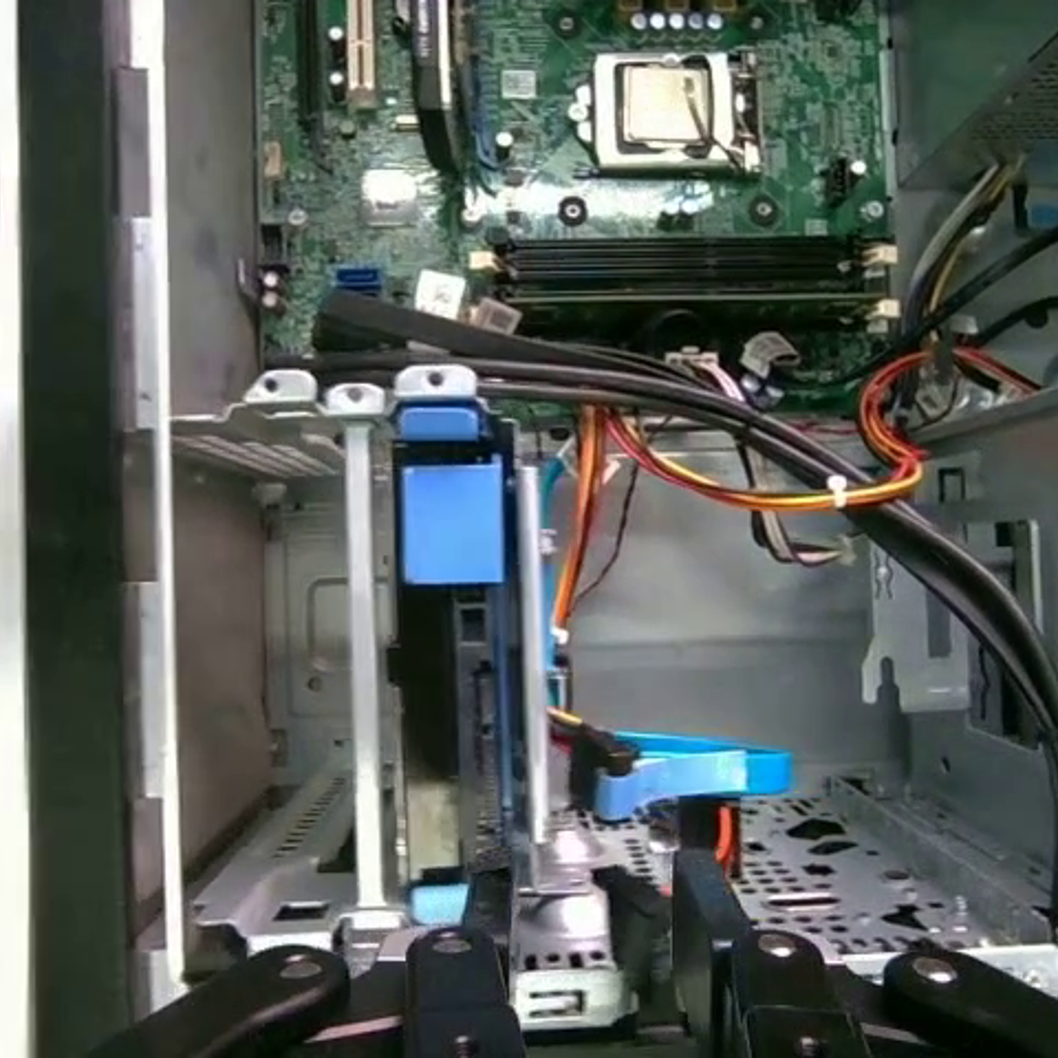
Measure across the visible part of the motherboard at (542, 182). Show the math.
Actual size ~ 24.4 cm
Opposite edges: (261, 182), (884, 182)
Size in the image = 884 - 261 = 623 px
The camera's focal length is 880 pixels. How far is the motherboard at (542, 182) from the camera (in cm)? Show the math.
Depth = focal length * actual size / size in the image = 880 * 24.4 / 623 = 34.5 cm
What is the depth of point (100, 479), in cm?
17.3
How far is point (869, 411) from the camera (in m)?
0.31
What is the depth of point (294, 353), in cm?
33.0
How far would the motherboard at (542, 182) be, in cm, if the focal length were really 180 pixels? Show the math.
Depth = focal length * actual size / size in the image = 180 * 24.4 / 623 = 7.0 cm
